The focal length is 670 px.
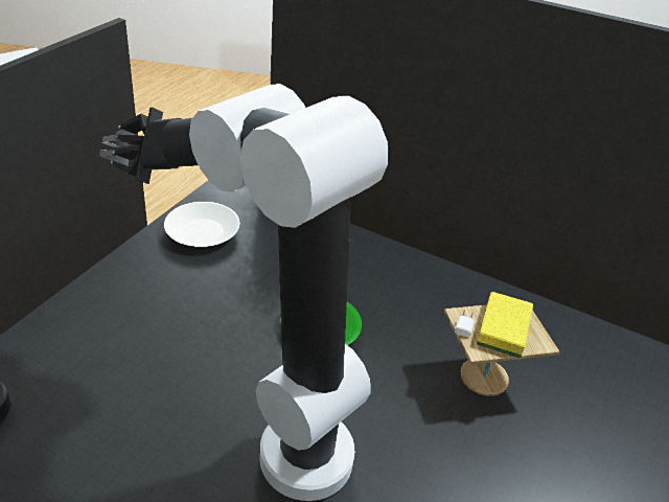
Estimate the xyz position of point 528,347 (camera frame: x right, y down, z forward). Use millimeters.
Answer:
(291, 145, 1019)

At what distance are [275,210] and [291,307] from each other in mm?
135

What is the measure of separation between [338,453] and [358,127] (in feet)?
1.617

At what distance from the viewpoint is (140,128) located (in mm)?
962

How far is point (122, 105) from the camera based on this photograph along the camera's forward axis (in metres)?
1.519

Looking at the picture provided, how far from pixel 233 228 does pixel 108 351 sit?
37.4 centimetres

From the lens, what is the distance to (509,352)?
1.000m

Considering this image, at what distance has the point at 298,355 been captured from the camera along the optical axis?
780mm

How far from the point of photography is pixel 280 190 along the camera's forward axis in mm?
641

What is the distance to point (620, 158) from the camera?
4.344 feet

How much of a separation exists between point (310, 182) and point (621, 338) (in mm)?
843

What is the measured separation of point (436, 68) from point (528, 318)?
61.4 cm

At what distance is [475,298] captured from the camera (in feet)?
4.160

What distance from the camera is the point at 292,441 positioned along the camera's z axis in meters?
0.845

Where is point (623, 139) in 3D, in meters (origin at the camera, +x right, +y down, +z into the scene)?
(0.551, -0.213, 1.302)

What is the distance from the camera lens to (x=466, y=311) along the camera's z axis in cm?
107.0

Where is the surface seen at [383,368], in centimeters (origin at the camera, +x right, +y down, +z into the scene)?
(8.0, 19.5, 111.0)

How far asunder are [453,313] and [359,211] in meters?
0.680
